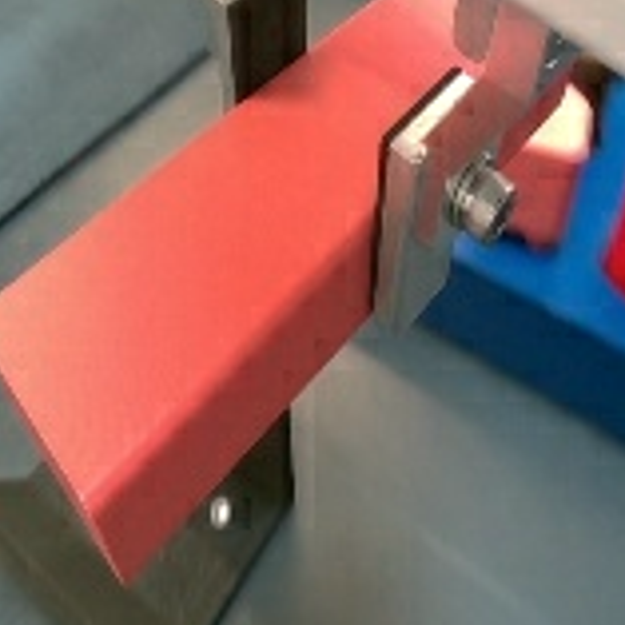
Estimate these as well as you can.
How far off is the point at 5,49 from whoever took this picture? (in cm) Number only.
45.3

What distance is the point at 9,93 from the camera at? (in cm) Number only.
45.0

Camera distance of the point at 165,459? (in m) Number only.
0.103

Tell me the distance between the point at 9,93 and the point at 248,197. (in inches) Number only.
15.7

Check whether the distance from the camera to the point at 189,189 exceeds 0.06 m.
yes

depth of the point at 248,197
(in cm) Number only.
12.6

